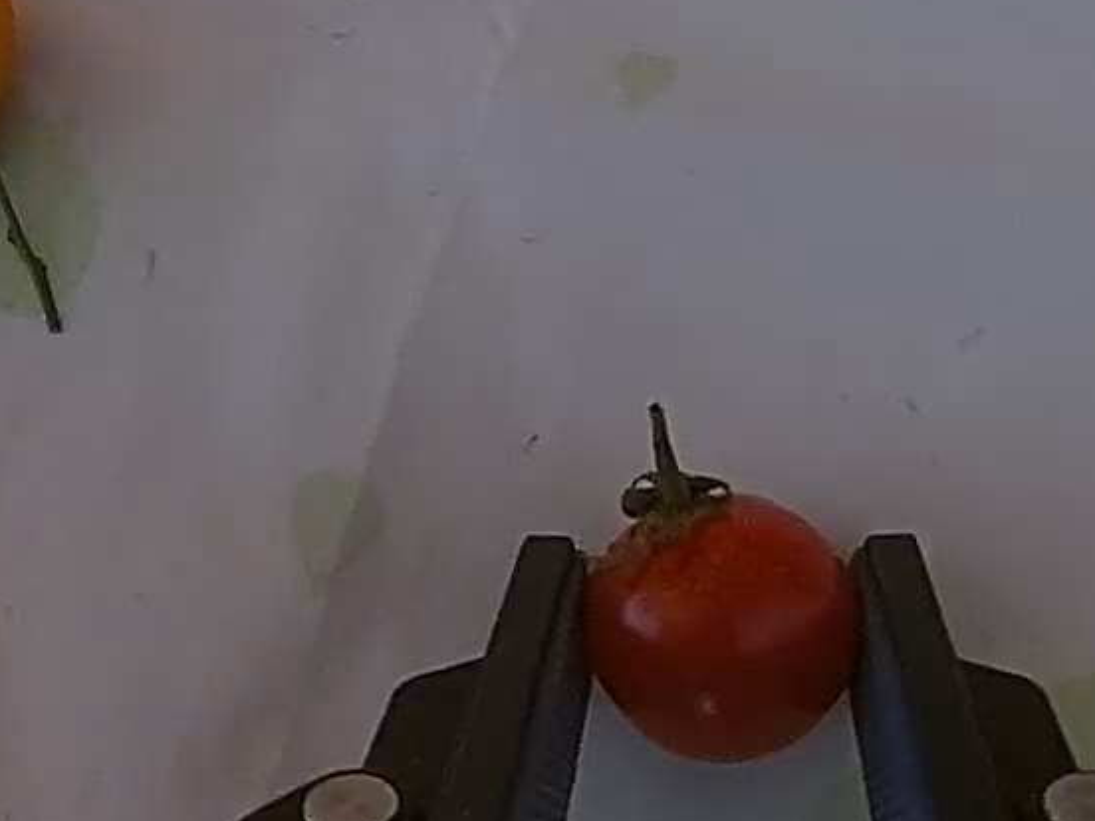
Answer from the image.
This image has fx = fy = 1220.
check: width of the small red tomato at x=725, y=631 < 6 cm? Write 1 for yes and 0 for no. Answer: 1
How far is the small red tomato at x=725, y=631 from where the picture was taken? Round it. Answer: It's 10 cm away.
